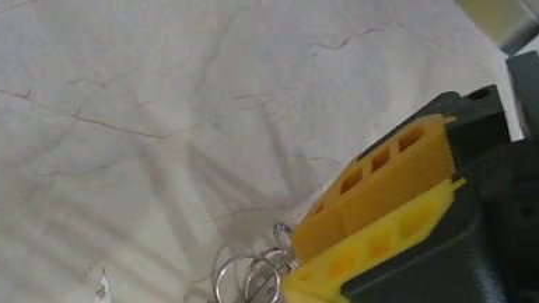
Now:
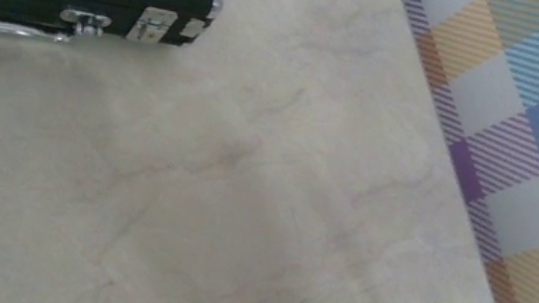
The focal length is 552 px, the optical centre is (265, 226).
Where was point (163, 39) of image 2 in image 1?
out of view
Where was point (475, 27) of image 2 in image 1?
out of view
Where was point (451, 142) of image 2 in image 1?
out of view
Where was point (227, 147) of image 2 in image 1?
out of view
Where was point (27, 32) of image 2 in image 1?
out of view
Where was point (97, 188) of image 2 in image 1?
out of view
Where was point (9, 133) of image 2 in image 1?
out of view
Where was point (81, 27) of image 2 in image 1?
out of view
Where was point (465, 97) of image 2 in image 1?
out of view
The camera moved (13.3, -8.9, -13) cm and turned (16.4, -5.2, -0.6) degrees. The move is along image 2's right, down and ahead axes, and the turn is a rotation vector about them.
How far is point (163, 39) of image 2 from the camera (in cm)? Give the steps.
In image 1: out of view, so can't triangulate
Estimated depth ≈ 44.4 cm
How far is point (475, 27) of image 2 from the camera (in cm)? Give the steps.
In image 1: out of view, so can't triangulate
Estimated depth ≈ 76.6 cm
